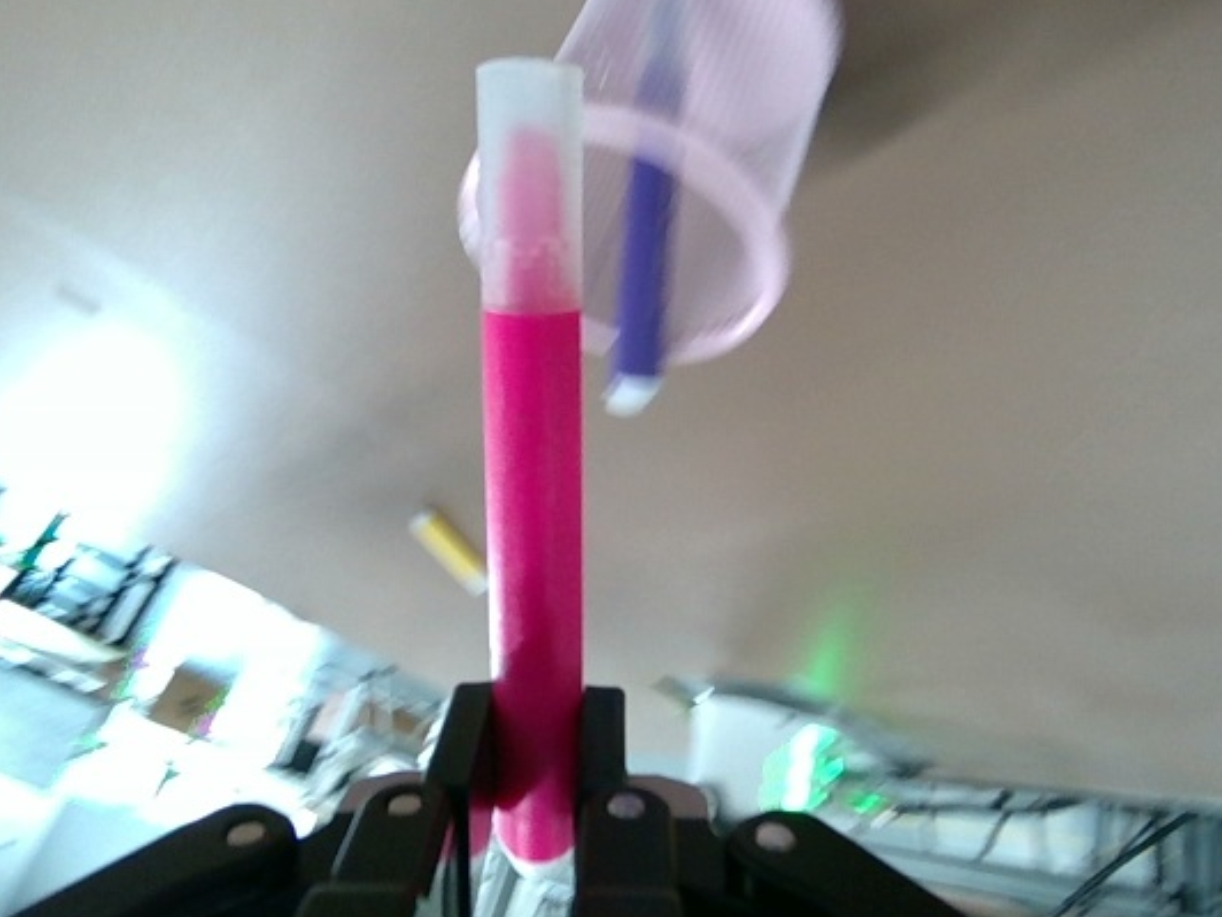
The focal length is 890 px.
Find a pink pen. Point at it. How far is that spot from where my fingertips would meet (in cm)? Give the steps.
Where the fingertips would meet: at (544, 741), depth ≈ 16.4 cm
Pink pen: at (529, 97), depth ≈ 12.2 cm
Ahead = object depth - fingertip depth = 12.2 - 16.4 = -4.2 cm
Right of the fingertips ≈ 0.1 cm
Down from the fingertips ≈ -10.4 cm
Total distance = √(ahead² + right² + down²) = √((-4.2)² + 0.1² + (-10.4)²) = 11.2 cm
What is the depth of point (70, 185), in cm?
48.6
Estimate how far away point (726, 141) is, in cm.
21.5
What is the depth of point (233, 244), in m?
0.48
